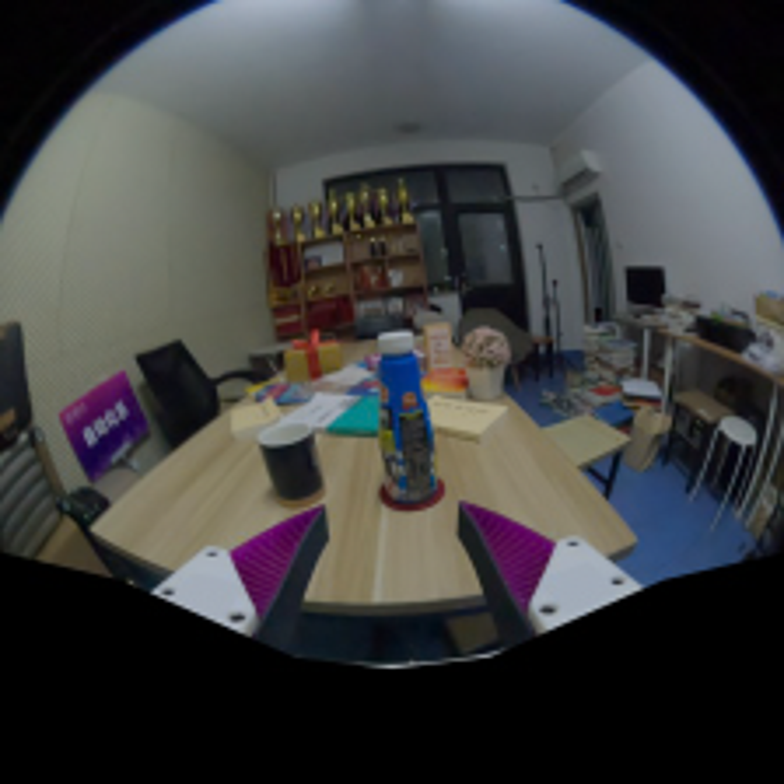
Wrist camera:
i need the depth for the wooden shelf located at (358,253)
In centimetres, please. A rough figure will do. Digits only. -> 327
i need the depth for the small pale cup located at (246,407)
In centimetres, please. A rough figure will do. Digits only. -> 81
i need the depth for the dark cup located at (292,460)
In centimetres, please. A rough figure will do. Digits only. -> 37
i need the depth for the tall bottle
In centimetres, please. A rough figure will do. Digits only. -> 34
i need the depth for the black chair
In centimetres, please. A rough figure will do. Digits only. -> 144
Judging by the image, how wide do you think the tall bottle is? In centimetres, please. A rough figure will do. Digits only. -> 6
